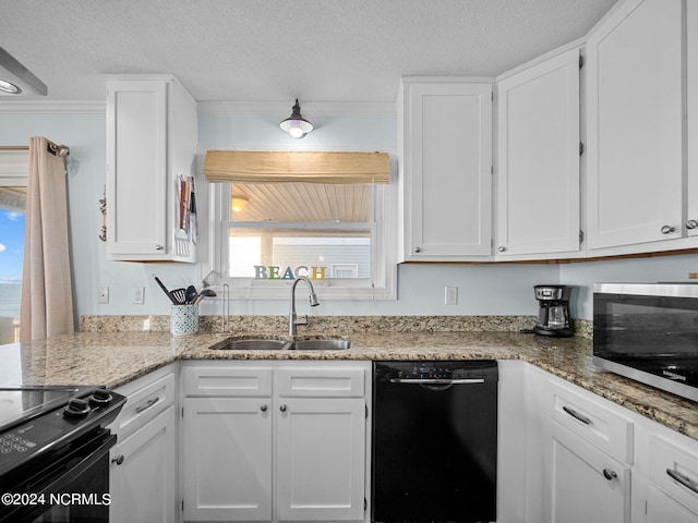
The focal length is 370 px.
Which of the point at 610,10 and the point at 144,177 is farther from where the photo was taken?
the point at 144,177

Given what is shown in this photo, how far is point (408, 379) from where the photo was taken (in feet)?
5.63

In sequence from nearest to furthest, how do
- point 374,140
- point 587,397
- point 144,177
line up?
point 587,397 → point 144,177 → point 374,140

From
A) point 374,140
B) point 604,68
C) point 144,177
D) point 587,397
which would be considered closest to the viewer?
point 587,397

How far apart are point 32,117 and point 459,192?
8.96ft

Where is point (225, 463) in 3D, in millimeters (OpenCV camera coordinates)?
(-579, 946, 1729)

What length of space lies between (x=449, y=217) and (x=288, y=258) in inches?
41.9

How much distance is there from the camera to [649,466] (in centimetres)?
105

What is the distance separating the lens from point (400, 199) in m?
2.15

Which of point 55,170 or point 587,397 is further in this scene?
point 55,170

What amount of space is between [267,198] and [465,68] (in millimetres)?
1404

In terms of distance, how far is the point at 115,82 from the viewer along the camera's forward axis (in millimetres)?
2045

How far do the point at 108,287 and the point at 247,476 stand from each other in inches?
59.7

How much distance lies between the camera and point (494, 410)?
1731mm

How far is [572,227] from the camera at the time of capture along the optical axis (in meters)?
1.73

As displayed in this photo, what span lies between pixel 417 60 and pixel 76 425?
2038 mm

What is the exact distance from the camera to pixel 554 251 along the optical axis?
1791mm

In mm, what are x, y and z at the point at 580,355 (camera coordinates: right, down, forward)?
(1052, 428, 1679)

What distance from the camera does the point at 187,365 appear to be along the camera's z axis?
1.76 metres

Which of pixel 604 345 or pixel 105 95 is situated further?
pixel 105 95

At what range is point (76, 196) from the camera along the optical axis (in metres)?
2.39

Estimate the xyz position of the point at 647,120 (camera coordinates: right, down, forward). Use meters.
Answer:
(1.08, -0.51, 1.34)

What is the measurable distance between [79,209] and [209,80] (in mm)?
1218
